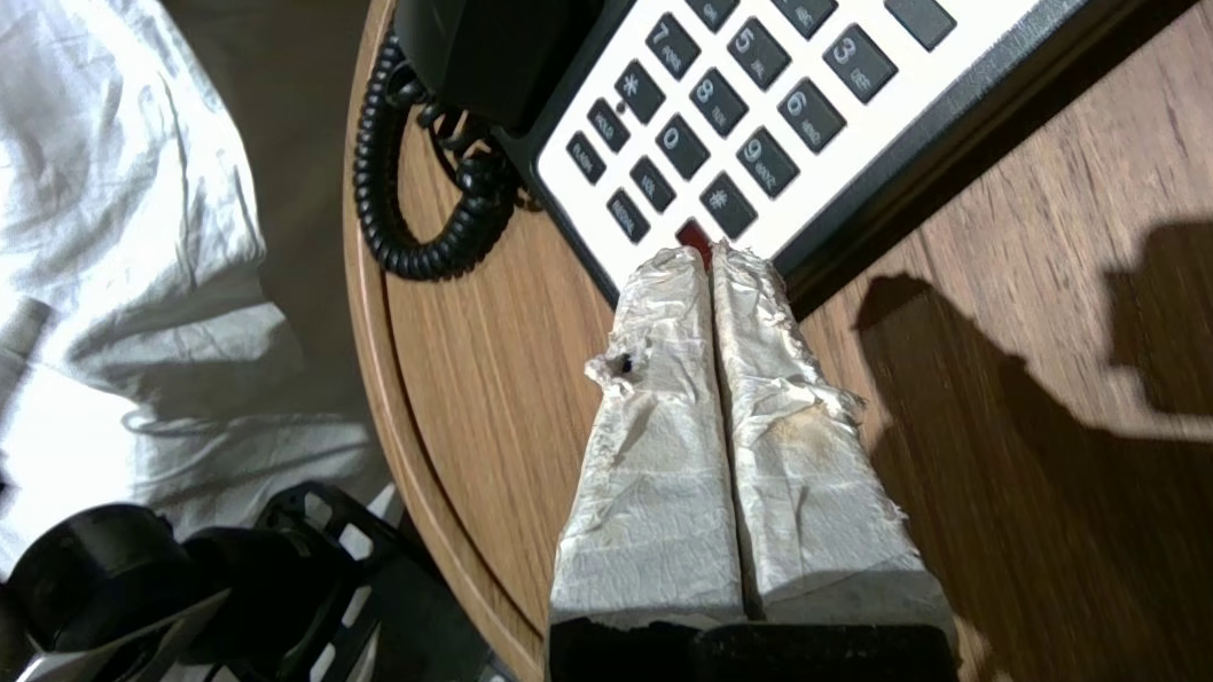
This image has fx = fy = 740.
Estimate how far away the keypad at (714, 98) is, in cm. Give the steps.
Physical size ≈ 1.4 cm
Endpoints: (700, 81), (735, 123)
Apparent size = √((735 - 700)² + (123 - 81)²) = 55 px
Depth = focal length × physical size / apparent size = 740 × 1.4 / 55 = 18.8 cm
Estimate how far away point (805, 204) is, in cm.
17.1
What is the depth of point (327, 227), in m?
0.542
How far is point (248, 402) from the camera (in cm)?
55.1
